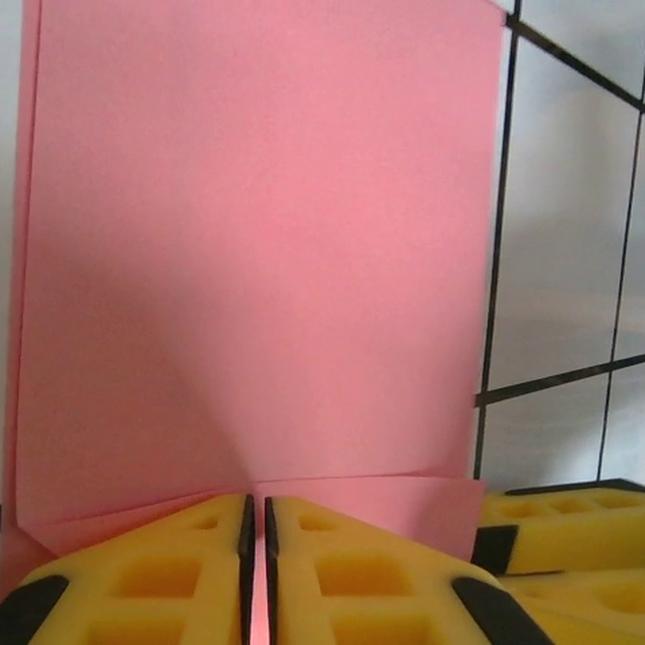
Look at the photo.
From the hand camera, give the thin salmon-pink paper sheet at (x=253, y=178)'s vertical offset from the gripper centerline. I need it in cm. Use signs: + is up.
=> 5.5
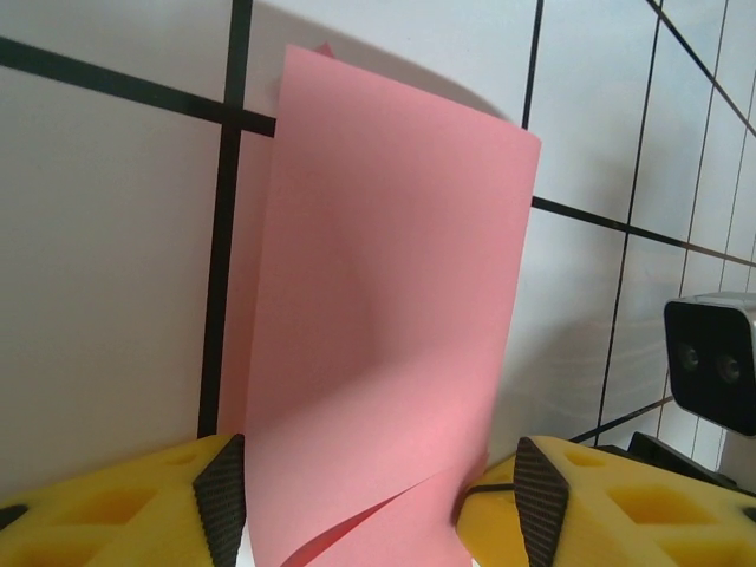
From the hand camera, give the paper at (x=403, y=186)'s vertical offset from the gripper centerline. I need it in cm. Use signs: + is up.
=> 4.5
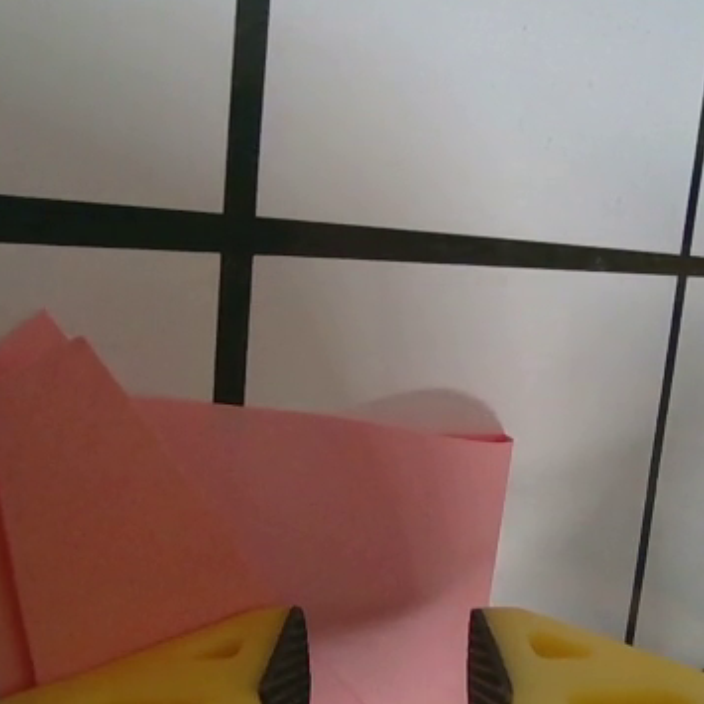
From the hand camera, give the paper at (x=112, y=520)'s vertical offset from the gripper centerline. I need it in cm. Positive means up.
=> 2.4
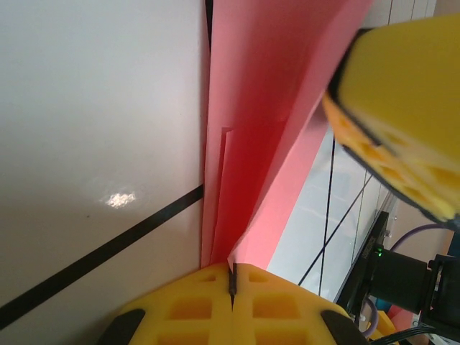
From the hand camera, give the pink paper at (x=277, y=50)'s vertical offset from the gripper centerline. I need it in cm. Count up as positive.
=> 6.8
